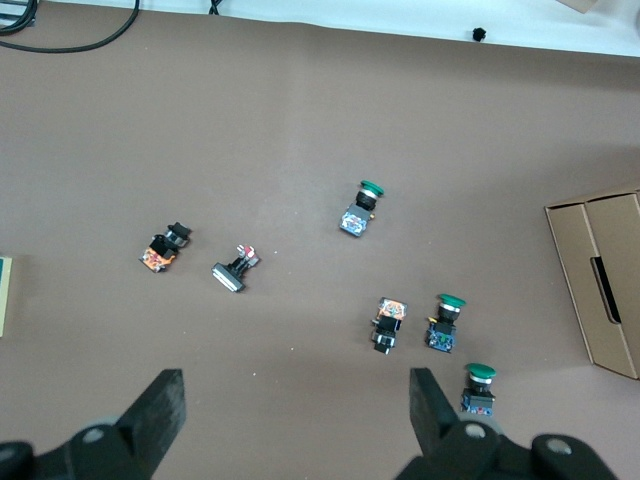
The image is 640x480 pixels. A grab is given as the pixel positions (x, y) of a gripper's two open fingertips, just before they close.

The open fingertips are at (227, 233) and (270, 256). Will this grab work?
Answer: No

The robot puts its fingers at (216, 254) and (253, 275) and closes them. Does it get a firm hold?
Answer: Yes

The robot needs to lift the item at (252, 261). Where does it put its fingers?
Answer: [[212, 260], [255, 283]]

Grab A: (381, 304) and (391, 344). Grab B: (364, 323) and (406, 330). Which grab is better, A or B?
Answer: B

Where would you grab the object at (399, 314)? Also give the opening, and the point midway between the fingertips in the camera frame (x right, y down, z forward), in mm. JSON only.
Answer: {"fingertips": [[368, 318], [403, 330]], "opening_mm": 54, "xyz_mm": [93, 122, 567]}

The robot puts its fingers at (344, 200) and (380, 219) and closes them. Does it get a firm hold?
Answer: Yes

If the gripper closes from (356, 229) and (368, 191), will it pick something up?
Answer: No

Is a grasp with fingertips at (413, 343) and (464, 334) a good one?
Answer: Yes

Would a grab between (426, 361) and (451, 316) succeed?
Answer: No

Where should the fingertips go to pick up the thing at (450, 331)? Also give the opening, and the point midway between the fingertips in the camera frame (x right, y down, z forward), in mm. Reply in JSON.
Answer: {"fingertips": [[423, 315], [459, 327]], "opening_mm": 56, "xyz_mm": [175, 117, 565]}

